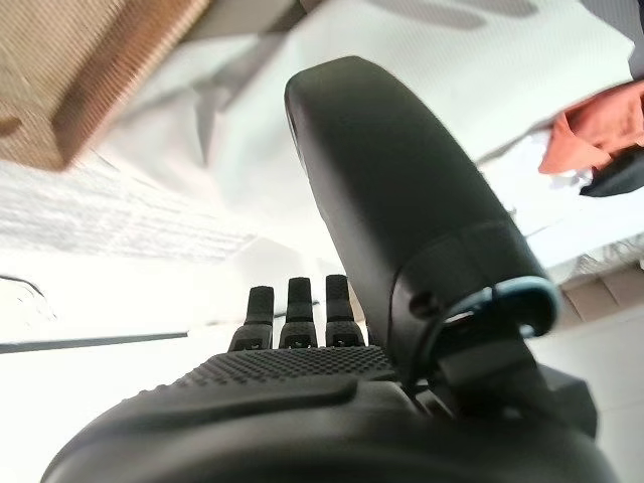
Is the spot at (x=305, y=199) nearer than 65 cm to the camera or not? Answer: Yes
